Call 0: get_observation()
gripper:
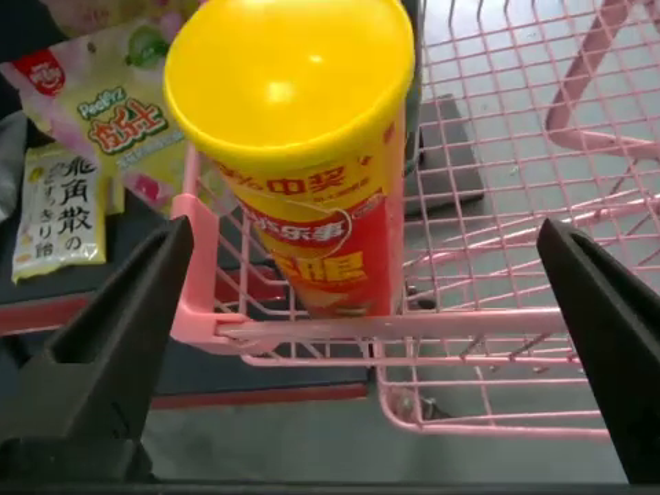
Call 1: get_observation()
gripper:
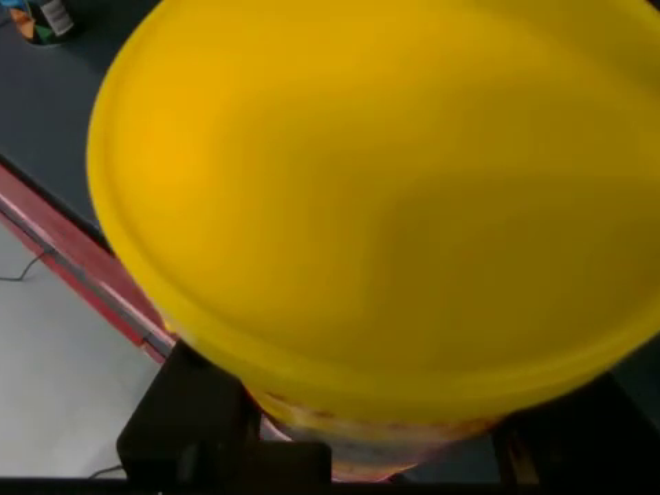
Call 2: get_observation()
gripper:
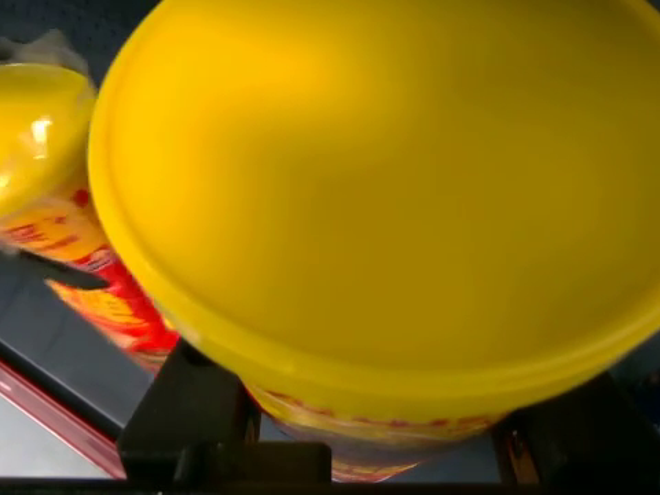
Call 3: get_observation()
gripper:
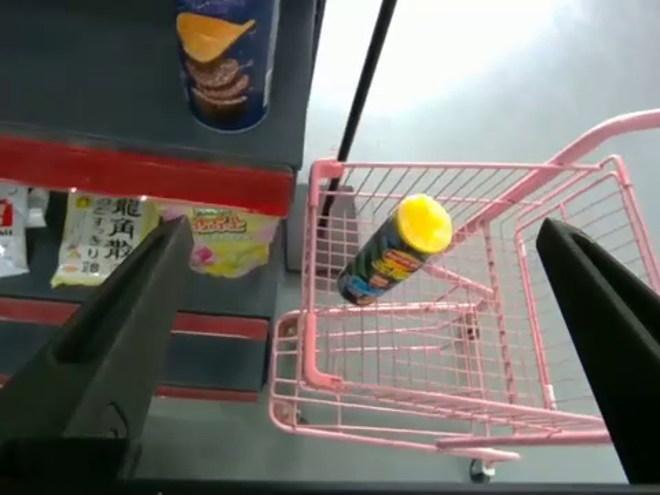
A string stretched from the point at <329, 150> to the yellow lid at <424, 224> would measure 44 in.
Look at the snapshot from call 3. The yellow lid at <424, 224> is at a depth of 19 in.
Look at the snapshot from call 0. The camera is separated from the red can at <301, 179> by 5 in.
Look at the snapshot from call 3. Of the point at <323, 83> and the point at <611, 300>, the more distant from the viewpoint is the point at <323, 83>.
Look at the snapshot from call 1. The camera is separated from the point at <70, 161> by 17 in.
